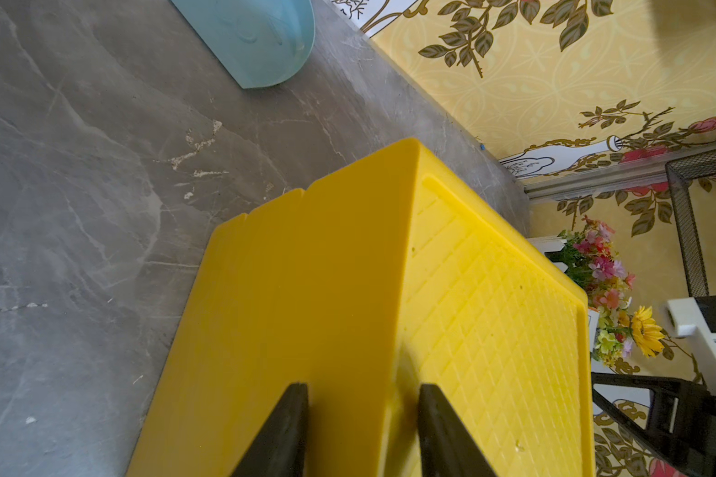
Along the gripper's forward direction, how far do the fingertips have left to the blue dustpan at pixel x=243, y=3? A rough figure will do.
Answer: 30 centimetres forward.
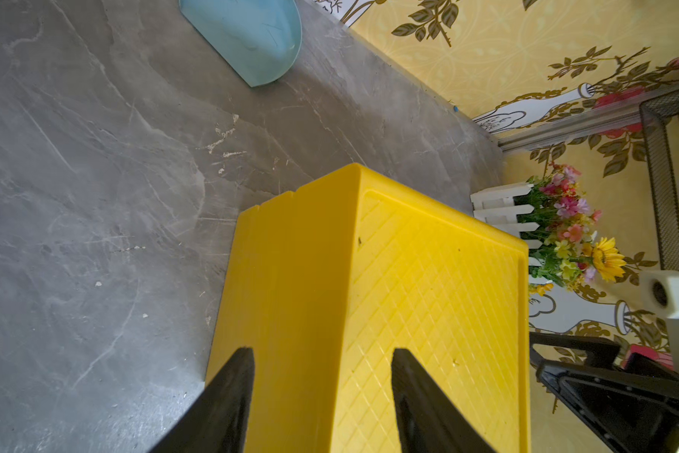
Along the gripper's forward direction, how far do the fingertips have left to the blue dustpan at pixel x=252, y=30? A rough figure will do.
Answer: 34 centimetres forward.
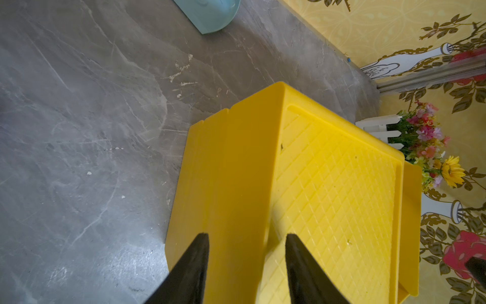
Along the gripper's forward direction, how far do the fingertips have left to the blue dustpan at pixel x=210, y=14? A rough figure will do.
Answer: 31 centimetres forward.
